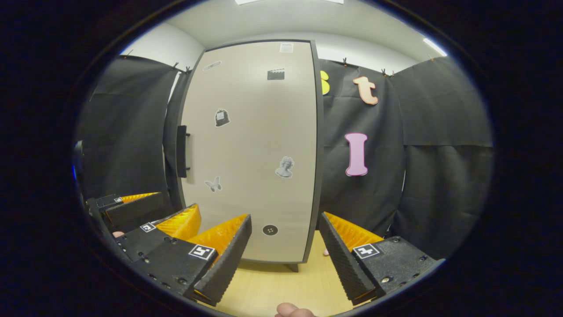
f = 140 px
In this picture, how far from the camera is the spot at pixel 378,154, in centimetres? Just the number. 78.1
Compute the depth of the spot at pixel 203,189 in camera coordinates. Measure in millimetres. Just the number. 295
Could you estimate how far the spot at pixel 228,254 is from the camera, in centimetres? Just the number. 7.4
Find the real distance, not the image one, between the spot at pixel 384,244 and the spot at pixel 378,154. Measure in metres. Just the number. 0.924
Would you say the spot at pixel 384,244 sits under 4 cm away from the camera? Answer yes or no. No
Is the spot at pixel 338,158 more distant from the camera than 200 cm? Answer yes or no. No
